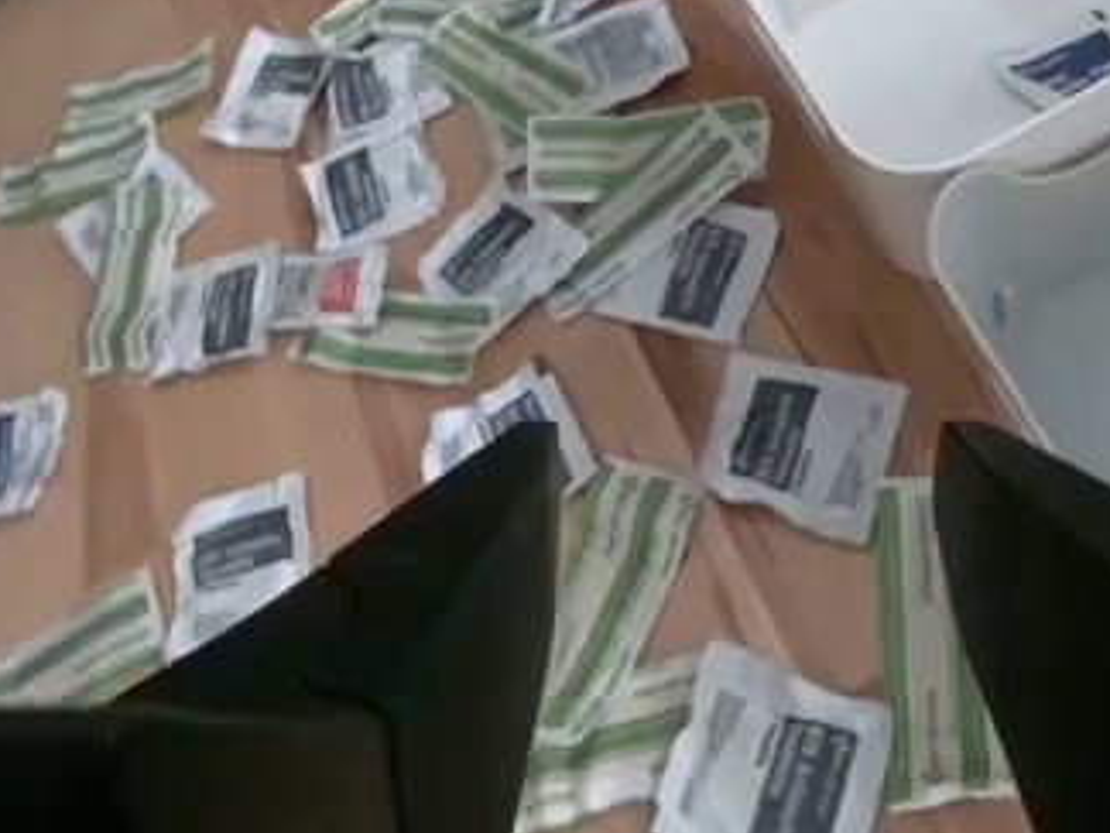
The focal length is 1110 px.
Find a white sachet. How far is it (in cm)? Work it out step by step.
Pixel: (779, 762)
Endpoints: (675, 738), (879, 808)
Apparent size = sqrt((879 - 675)^2 + (808 - 738)^2) = 216 px
Physical size: about 5.6 cm
Depth = focal length * physical size / apparent size = 1110 * 5.6 / 216 = 28.8 cm
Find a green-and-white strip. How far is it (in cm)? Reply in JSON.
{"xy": [947, 749], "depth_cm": 28.3}
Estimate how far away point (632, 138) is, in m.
0.40
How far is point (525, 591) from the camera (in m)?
0.09
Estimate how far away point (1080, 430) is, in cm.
30.7
